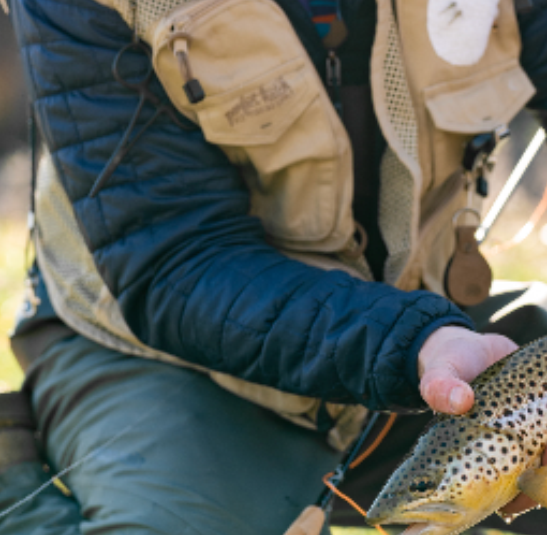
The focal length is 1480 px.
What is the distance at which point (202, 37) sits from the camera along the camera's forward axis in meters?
3.47

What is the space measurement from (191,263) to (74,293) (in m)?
0.58

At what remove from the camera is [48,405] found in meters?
3.96

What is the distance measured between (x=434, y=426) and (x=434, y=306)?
1.19ft

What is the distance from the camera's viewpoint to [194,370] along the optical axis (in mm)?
3754

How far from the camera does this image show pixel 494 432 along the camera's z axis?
9.00 feet

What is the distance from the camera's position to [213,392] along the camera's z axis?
3716mm

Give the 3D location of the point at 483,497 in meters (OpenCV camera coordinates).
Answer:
(0.38, 0.42, 2.73)

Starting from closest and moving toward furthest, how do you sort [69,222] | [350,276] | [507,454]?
1. [507,454]
2. [350,276]
3. [69,222]

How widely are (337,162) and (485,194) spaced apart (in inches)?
21.6

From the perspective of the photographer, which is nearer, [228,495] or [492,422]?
[492,422]

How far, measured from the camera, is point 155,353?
3.77 m

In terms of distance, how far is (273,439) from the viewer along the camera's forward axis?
3.68 m

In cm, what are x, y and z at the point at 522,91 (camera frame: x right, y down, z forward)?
(62, -44, 364)

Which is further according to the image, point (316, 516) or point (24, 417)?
point (24, 417)

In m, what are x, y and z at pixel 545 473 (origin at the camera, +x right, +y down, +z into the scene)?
(0.51, 0.39, 2.80)

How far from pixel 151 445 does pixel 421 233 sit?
2.72ft

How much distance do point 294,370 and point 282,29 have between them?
85cm

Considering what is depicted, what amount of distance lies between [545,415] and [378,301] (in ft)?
1.58

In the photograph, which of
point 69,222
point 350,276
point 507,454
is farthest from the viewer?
point 69,222

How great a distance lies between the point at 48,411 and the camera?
3.97m

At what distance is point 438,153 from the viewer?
3.66m
